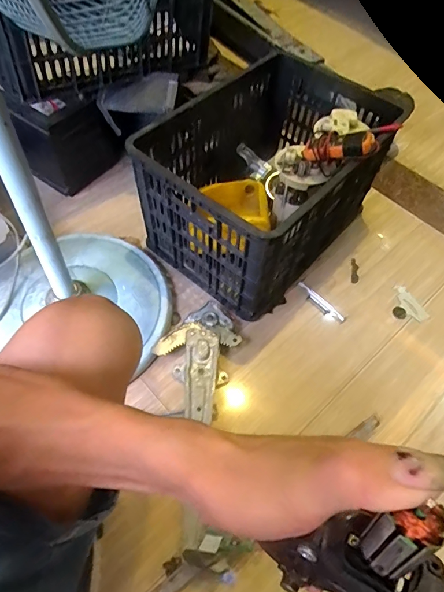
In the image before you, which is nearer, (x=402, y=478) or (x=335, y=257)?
(x=402, y=478)

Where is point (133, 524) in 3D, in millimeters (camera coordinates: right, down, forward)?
(-137, 356, 630)

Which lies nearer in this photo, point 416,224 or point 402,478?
point 402,478

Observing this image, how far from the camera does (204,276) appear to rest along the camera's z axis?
2.739 feet

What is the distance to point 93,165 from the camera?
1009mm

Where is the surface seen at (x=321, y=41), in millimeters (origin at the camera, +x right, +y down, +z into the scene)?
(370, -945, 1500)

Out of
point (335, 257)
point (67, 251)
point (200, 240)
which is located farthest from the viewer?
point (335, 257)

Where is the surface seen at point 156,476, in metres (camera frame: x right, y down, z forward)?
(-0.035, 0.096, 0.217)

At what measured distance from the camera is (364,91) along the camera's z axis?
854 millimetres

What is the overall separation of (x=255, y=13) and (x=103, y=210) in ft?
2.707

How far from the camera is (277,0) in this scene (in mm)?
1577

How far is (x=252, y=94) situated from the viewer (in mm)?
897

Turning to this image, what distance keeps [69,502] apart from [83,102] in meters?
0.785

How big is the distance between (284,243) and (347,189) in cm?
22.5

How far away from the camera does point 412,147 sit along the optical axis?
1152mm

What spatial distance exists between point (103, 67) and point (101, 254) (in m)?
0.375

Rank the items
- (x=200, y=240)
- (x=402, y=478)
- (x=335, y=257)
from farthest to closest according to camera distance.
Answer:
(x=335, y=257), (x=200, y=240), (x=402, y=478)

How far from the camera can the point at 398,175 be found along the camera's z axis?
1091 millimetres

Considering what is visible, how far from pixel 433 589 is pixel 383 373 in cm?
64.5

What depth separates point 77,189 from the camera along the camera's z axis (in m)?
1.018

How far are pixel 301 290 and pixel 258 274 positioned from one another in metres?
0.208

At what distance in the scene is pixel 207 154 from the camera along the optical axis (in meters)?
0.911

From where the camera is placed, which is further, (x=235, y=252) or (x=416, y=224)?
(x=416, y=224)
